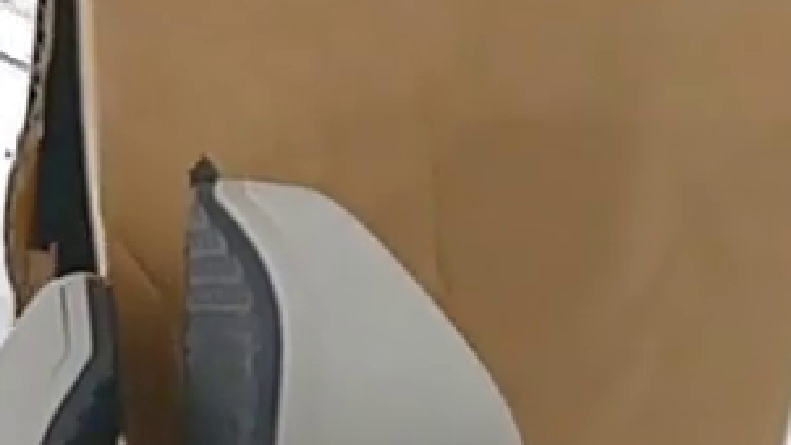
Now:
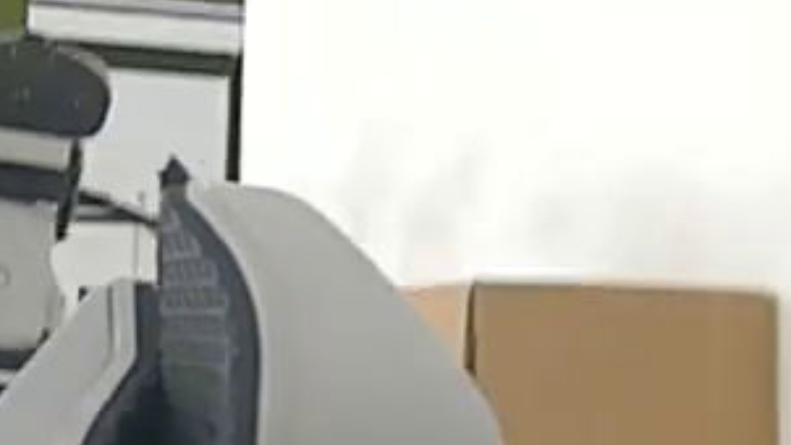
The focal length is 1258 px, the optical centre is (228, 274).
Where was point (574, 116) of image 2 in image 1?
out of view
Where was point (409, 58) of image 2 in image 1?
out of view
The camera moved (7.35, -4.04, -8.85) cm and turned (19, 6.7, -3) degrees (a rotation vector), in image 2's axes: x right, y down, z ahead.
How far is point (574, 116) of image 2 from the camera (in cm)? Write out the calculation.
Same point in image 1: out of view, so can't triangulate
Estimated depth ≈ 39.8 cm
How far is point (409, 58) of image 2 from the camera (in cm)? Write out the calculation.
Same point in image 1: out of view, so can't triangulate
Estimated depth ≈ 52.6 cm
